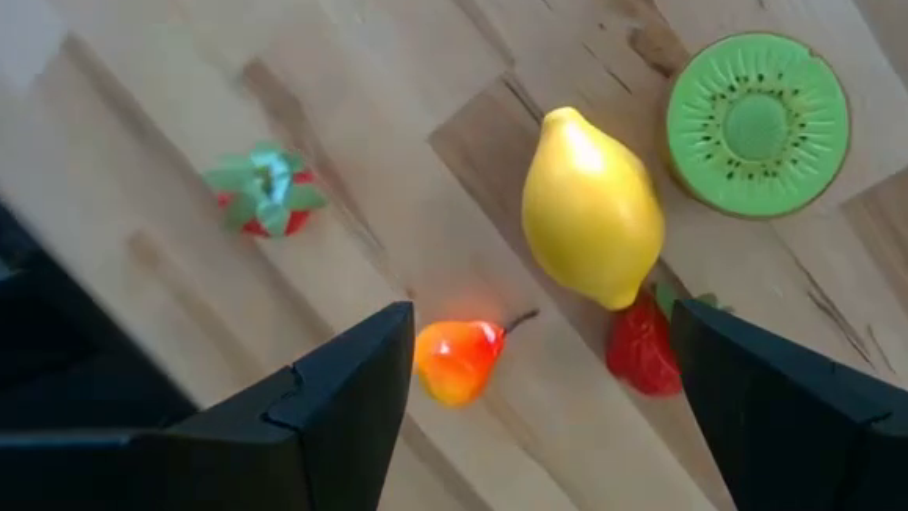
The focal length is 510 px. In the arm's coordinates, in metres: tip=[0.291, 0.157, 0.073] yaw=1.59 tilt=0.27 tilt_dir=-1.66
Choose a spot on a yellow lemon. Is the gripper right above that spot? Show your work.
Yellow lemon: at (593, 226)
Where the gripper would land: (578, 248)
Error right in the picture ≈ 0.004 m
Error up in the picture ≈ 0.007 m
Picture right, in the arm's axes = (cos(yaw), sin(yaw)) = (cos(1.59), sin(1.59)) = (-0.019, 1.000)
Picture up, in the arm's axes = (-sin(yaw), cos(yaw)) = (-1.000, -0.019)
Move = error right × picture right + error up × picture up = 0.004 × (-0.019, 1.000) + 0.007 × (-1.000, -0.019) = (-0.007, 0.004) m
Goal = tip + move = (0.291, 0.157) + (-0.007, 0.004) = (0.284, 0.161) m
Length of the move = √((-0.007)² + 0.004²) = 0.008 m
Lined up (within 0.02 m)? 0.008 < 0.02, so yes
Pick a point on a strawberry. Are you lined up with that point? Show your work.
Strawberry: at (643, 344)
Where the gripper would land: (578, 248)
Error right in the picture ≈ 0.021 m
Error up in the picture ≈ -0.033 m
Picture right, in the arm's axes = (cos(yaw), sin(yaw)) = (cos(1.59), sin(1.59)) = (-0.019, 1.000)
Picture up, in the arm's axes = (-sin(yaw), cos(yaw)) = (-1.000, -0.019)
Move = error right × picture right + error up × picture up = 0.021 × (-0.019, 1.000) + (-0.033) × (-1.000, -0.019) = (0.033, 0.022) m
Goal = tip + move = (0.291, 0.157) + (0.033, 0.022) = (0.324, 0.179) m
Length of the move = √(0.033² + 0.022²) = 0.040 m
Lined up (within 0.02 m)? 0.040 ≥ 0.02, so no
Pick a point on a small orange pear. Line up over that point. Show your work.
Small orange pear: at (458, 359)
Where the gripper would land: (578, 248)
Error right in the picture ≈ -0.042 m
Error up in the picture ≈ -0.052 m
Picture right, in the arm's axes = (cos(yaw), sin(yaw)) = (cos(1.59), sin(1.59)) = (-0.019, 1.000)
Picture up, in the arm's axes = (-sin(yaw), cos(yaw)) = (-1.000, -0.019)
Move = error right × picture right + error up × picture up = -0.042 × (-0.019, 1.000) + (-0.052) × (-1.000, -0.019) = (0.053, -0.041) m
Goal = tip + move = (0.291, 0.157) + (0.053, -0.041) = (0.344, 0.116) m
Length of the move = √(0.053² + (-0.041)²) = 0.067 m
Lined up before moving (within 0.02 m)? 0.067 ≥ 0.02, so no
